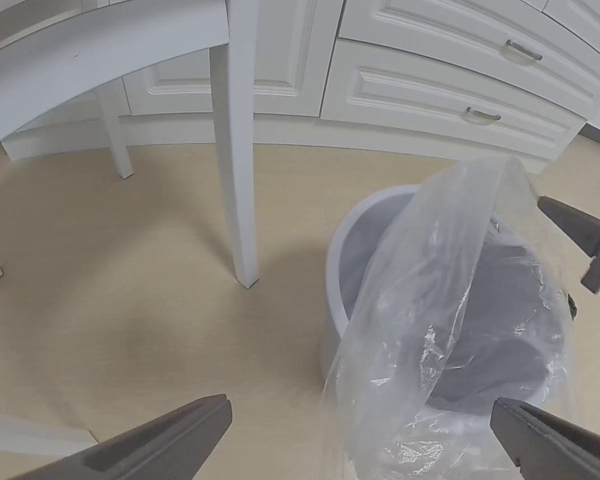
Point (x=293, y=406) appears at a camera distance of 353 mm.
The distance of point (x=280, y=246) from point (x=217, y=468) is about 350 mm.
From the viewpoint of this photo, point (x=484, y=11) is 395 mm away.
In this image, the depth of point (x=569, y=112) is roughly 554 mm.
Point (x=217, y=468) appears at a camera distance of 297 mm.
